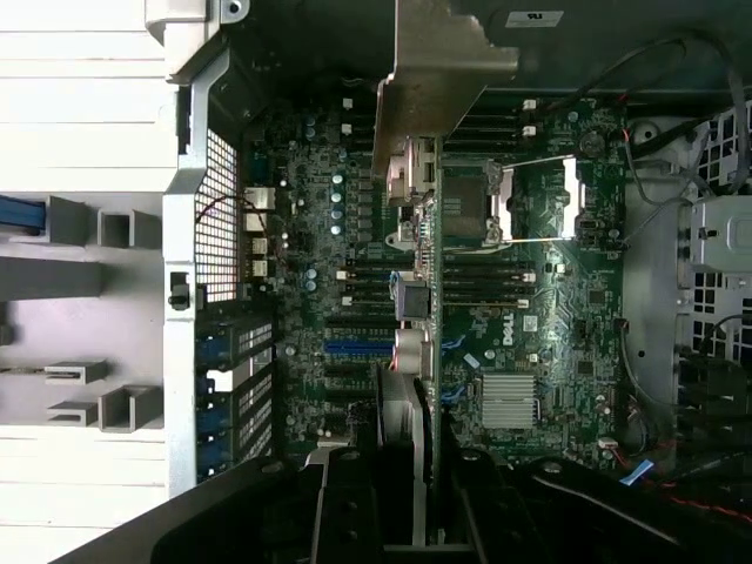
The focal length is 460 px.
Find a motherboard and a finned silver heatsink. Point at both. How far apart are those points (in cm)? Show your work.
Motherboard: at (487, 259), depth ≈ 37.8 cm
Finned silver heatsink: at (508, 393), depth ≈ 37.6 cm
Difference in the image plane ≈ 11.0 cm
Depth difference = 37.8 - 37.6 = 0.2 cm
Total distance = √(difference in the image plane² + depth difference²) = √(11.0² + 0.2²) = 11.0 cm
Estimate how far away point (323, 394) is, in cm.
38.7
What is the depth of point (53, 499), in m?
0.418
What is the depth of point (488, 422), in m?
0.377
